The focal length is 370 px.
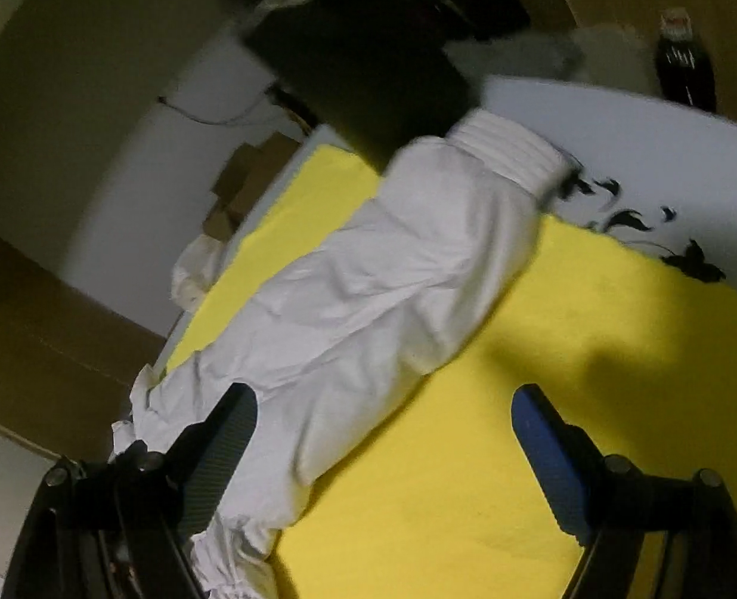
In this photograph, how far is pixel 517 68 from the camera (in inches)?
37.42

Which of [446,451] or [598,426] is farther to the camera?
[446,451]

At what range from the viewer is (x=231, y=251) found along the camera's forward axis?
0.597 metres

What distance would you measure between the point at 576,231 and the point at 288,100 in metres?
1.359

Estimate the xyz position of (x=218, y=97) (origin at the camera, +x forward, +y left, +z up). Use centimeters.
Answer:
(143.2, 72.2, 94.4)

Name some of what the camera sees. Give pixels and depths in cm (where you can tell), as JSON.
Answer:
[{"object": "yellow cloth", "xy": [507, 432]}, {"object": "white table", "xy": [686, 176], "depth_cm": 15.8}, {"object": "dark bottle", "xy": [686, 62]}, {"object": "ribbed cuff", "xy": [507, 152], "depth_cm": 23.0}]

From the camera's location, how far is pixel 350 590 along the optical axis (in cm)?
18.0

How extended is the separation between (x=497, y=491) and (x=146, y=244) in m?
1.943

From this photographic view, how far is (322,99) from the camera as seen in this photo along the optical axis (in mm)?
284

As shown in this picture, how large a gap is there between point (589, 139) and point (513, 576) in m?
0.293

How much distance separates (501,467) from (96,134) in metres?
1.945

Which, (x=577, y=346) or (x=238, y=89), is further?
(x=238, y=89)

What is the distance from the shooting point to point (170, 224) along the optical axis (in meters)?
1.640

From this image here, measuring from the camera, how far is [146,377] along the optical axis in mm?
574

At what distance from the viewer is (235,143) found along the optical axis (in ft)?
5.193

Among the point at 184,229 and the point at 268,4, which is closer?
the point at 268,4

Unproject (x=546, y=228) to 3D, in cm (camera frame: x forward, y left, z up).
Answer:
(21.6, -11.6, 4.6)

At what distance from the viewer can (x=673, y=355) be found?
0.441 ft
